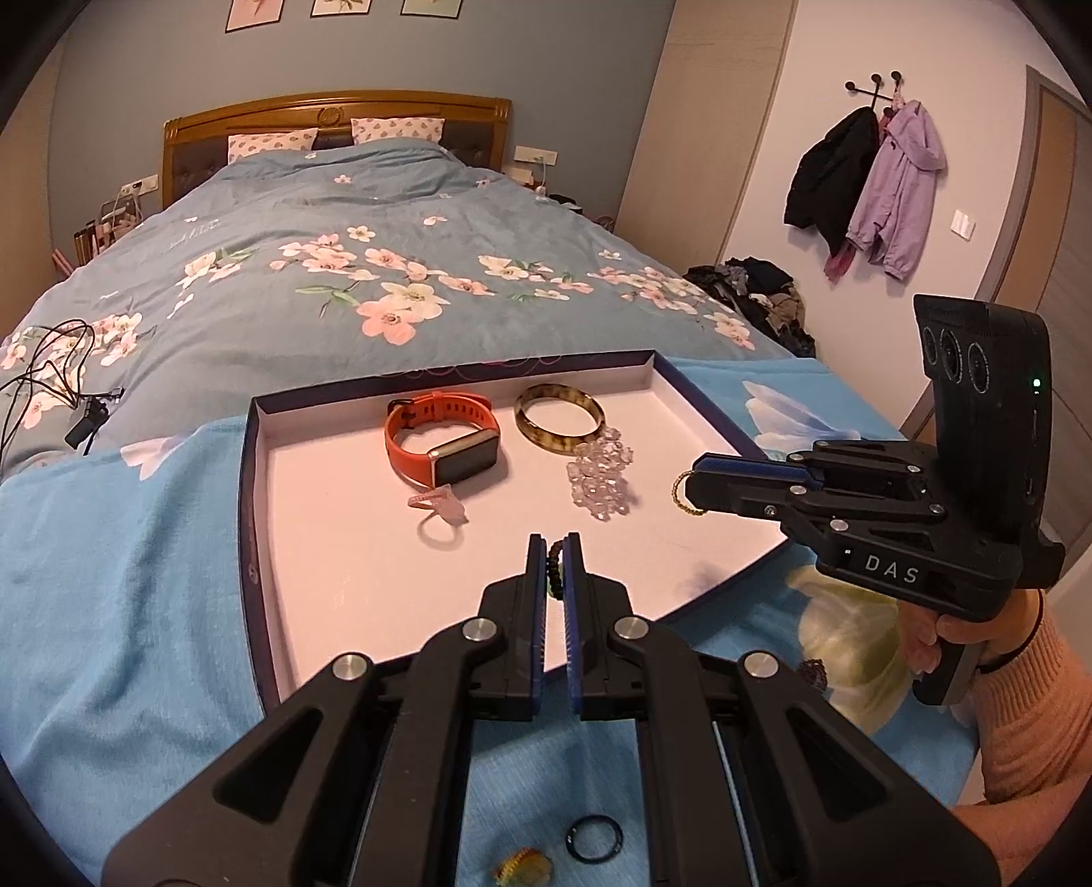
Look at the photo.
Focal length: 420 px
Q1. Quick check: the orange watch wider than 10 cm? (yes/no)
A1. No

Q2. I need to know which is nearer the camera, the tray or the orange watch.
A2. tray

